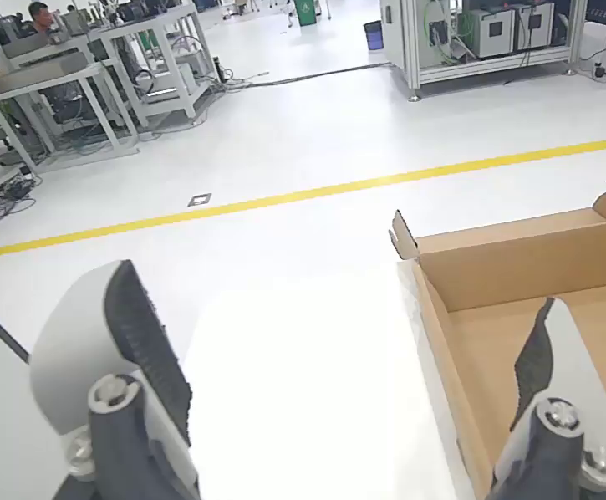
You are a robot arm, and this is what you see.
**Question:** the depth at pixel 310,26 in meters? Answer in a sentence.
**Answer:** It's 5.59 m away.

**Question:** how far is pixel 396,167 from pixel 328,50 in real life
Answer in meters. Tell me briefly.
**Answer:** Straight line: 2.90 m.

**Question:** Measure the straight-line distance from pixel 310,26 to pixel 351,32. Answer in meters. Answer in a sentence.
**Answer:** I get 1.01 m.

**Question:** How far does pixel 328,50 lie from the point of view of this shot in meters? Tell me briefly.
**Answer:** Roughly 4.48 m from the viewpoint.

